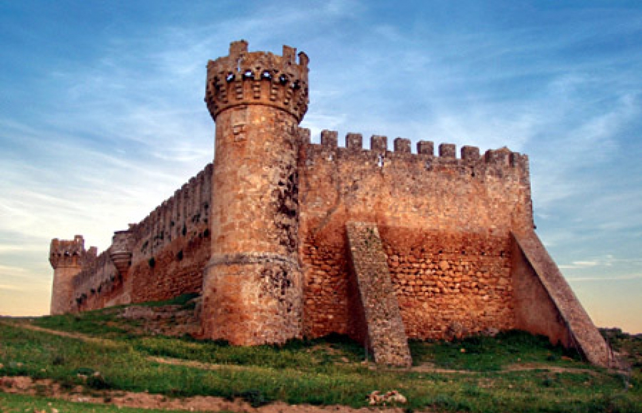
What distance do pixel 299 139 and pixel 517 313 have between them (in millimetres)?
8849

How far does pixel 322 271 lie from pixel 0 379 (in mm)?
10068

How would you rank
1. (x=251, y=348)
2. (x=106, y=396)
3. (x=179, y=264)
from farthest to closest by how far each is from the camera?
(x=179, y=264) > (x=251, y=348) > (x=106, y=396)

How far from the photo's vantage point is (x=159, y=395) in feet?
38.6

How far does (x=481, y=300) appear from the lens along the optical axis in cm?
2159

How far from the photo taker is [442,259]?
21516mm

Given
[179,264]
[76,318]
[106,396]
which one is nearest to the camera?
[106,396]

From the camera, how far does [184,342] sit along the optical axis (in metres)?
17.1

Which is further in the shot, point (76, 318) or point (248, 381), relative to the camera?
point (76, 318)

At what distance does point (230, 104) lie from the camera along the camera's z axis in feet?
63.7

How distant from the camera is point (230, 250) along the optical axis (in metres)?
18.2

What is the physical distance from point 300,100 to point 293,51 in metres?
1.49

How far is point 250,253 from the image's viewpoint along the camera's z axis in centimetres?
1803

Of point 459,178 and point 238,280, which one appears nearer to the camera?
point 238,280

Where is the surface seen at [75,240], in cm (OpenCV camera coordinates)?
(-1826, 250, 5044)

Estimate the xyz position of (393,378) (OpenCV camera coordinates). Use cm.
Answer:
(155, 367, 1452)

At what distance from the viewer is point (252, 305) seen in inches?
689

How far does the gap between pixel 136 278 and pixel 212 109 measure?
13.3m

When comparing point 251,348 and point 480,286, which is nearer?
point 251,348

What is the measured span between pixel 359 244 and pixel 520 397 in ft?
26.1

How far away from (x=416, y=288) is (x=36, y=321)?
11292 millimetres

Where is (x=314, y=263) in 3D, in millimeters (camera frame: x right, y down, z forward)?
(-183, 1663, 19938)

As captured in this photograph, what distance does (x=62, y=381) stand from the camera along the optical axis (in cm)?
1190
